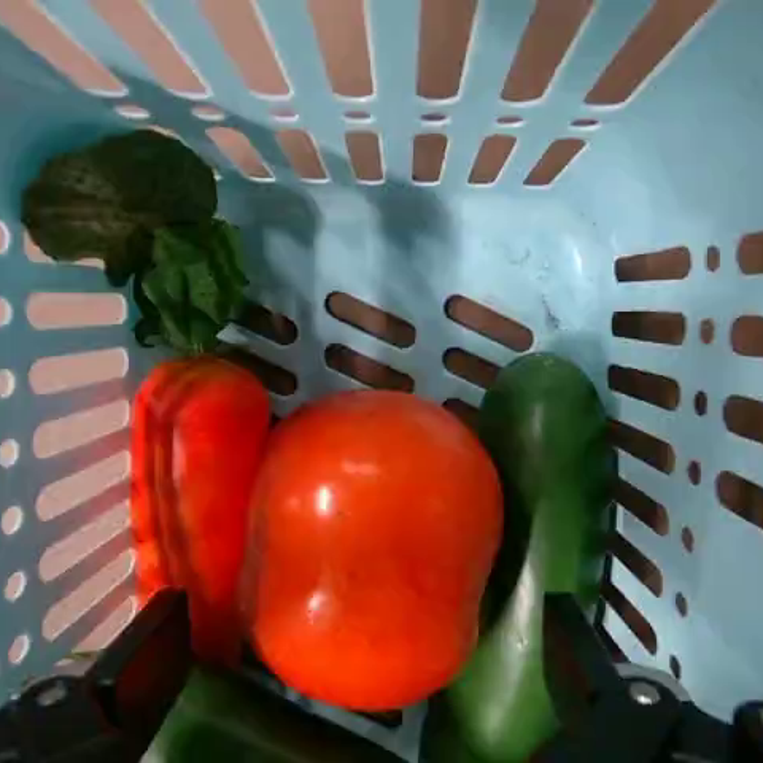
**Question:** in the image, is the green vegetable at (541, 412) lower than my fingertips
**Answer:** no

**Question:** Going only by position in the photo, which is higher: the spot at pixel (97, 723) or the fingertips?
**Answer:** the fingertips

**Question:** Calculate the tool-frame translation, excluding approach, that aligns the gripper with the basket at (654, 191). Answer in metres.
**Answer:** 0.076 metres right, 0.105 metres up

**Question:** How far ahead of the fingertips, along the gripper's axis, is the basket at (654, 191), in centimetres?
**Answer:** around 2.1 centimetres

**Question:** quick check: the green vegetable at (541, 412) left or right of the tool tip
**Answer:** right

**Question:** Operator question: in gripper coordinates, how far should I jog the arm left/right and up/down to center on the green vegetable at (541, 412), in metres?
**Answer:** 0.049 metres right, 0.043 metres up

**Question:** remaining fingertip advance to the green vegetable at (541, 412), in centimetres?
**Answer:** around 3.3 centimetres

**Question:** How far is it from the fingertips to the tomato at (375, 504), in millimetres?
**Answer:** around 27 millimetres

